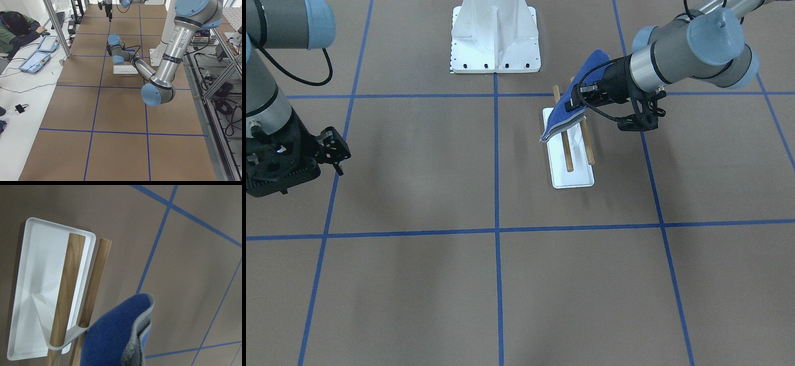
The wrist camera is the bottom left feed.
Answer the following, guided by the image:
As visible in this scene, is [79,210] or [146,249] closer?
[79,210]

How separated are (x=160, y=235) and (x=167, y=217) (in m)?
0.040

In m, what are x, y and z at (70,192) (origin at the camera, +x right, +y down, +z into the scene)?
(-0.075, -0.127, 0.263)

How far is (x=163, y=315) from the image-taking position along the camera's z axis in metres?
0.481

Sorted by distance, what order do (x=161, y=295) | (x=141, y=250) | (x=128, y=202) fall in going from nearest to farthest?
(x=128, y=202)
(x=141, y=250)
(x=161, y=295)

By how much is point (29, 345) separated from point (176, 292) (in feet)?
1.175

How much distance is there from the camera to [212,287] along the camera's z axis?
0.558 m

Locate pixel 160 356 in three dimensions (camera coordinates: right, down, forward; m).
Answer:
(0.120, 0.247, 0.541)

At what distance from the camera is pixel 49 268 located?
0.932ft

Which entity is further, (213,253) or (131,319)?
(213,253)

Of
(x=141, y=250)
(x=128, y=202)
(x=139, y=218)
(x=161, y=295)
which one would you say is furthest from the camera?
(x=161, y=295)

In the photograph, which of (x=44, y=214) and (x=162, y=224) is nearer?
(x=44, y=214)

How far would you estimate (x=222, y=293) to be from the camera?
1.987 ft

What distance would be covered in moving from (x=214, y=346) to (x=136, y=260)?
59.8 cm

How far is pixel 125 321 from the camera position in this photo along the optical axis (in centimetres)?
15.4

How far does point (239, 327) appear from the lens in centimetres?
79.4

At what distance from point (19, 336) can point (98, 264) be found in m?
0.201

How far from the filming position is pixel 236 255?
1.866 feet

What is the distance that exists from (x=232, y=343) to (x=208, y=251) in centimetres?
57.8

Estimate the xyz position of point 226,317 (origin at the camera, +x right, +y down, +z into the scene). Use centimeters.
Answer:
(41.6, 16.0, 69.0)

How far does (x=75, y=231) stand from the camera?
0.938 ft

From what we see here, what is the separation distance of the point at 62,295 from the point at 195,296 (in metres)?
0.452

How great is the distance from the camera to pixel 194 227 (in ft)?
1.395
